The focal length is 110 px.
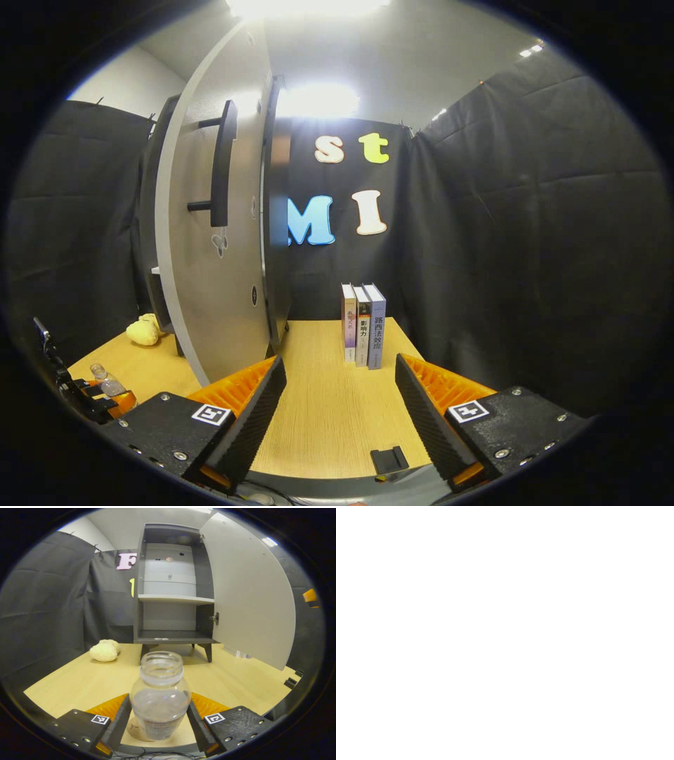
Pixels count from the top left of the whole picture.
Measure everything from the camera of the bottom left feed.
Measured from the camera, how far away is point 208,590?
54.3 cm

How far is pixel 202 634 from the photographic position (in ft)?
1.869

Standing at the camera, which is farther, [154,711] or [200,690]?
[200,690]

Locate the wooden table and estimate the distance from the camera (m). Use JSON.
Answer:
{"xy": [70, 683], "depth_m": 0.238}

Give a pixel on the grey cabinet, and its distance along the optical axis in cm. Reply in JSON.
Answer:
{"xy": [172, 639], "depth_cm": 45.4}

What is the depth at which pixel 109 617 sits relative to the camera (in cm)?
95.7

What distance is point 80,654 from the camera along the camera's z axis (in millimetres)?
822

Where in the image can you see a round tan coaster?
(136, 728)

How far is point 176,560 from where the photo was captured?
0.649m

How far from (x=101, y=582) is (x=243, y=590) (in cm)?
125.8

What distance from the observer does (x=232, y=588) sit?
12.97 inches

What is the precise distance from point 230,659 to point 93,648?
71.4 centimetres

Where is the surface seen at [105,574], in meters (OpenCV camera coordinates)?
(-0.680, -0.782, 0.961)

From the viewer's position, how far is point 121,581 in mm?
1035

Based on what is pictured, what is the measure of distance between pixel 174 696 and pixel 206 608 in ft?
1.777

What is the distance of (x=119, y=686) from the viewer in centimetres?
29.7

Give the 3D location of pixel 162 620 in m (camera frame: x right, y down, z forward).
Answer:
(-0.030, -0.095, 0.670)

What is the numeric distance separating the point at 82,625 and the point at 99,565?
0.869 meters

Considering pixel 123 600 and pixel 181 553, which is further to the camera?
pixel 123 600

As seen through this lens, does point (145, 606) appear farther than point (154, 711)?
Yes
